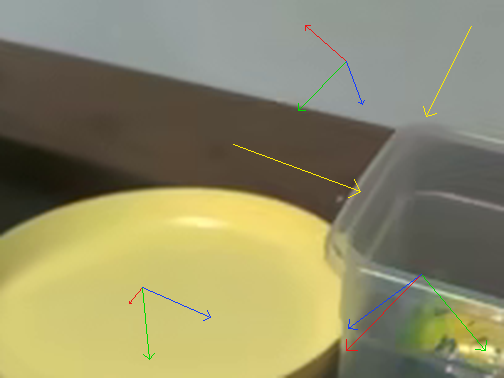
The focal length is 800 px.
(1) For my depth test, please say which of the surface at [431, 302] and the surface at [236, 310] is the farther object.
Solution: Of the surface at [431, 302] and the surface at [236, 310], the one farther from the camera is the surface at [236, 310].
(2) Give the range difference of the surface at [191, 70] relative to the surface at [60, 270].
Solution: The extra depth of the surface at [191, 70] over the surface at [60, 270] is 26.0 cm.
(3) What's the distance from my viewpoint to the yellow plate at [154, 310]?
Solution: From the lens, the yellow plate at [154, 310] is about 39.4 cm away.
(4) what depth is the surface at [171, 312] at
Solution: From the look of it, the surface at [171, 312] is 39.2 cm from the camera.
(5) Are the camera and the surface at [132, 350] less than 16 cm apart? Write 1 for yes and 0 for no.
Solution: 0
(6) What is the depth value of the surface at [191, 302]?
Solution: From where the picture was taken, the surface at [191, 302] is about 40.0 cm away.
